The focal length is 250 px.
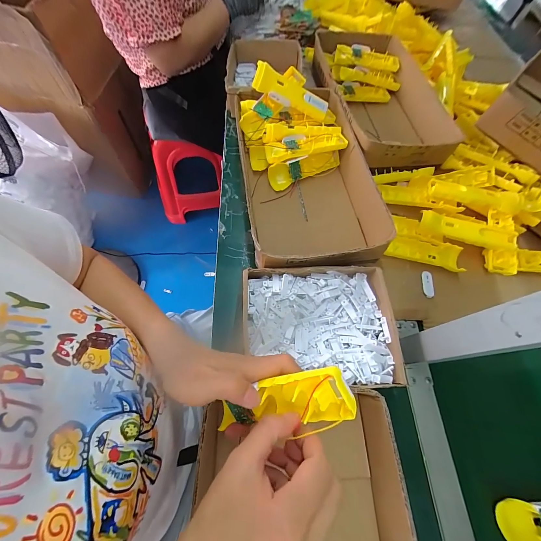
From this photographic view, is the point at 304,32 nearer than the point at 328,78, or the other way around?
the point at 328,78

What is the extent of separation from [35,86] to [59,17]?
23.4 centimetres

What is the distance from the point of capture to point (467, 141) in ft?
1.928

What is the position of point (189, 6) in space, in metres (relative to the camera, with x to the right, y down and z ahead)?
(-0.204, -0.663, 0.640)

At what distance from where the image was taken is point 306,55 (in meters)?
0.737

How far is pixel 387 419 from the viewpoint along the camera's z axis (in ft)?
0.993

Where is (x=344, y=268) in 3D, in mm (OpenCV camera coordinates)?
(112, -3, 386)

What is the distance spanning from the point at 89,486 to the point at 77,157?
1227 mm

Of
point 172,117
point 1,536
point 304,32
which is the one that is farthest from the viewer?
point 172,117

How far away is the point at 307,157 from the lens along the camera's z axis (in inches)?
20.41

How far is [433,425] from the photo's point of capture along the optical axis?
0.362 m

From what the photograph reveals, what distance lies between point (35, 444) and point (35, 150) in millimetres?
1092

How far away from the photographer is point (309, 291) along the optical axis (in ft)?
1.292

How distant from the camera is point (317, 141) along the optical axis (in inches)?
20.39

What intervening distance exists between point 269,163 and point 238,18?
577mm

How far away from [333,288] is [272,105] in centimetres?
40.7

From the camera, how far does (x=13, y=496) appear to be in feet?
0.488

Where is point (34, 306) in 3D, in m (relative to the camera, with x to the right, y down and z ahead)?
(-0.174, 0.027, 0.188)

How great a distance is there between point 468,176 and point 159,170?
1108mm

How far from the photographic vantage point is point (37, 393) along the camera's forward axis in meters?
0.177

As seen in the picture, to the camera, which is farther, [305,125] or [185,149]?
[185,149]

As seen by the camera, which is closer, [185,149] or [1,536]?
[1,536]

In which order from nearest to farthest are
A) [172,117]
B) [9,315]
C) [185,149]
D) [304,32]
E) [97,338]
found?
[9,315] < [97,338] < [304,32] < [172,117] < [185,149]
